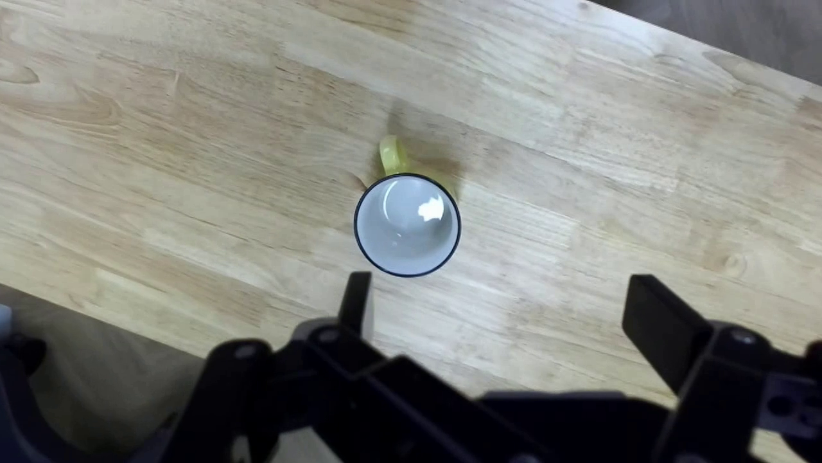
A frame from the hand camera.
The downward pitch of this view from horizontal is 72°.
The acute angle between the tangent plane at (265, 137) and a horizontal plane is 0°.
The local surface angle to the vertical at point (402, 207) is 88°.
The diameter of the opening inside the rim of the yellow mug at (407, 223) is 8.7 cm.
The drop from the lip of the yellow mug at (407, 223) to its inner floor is 7.7 cm.
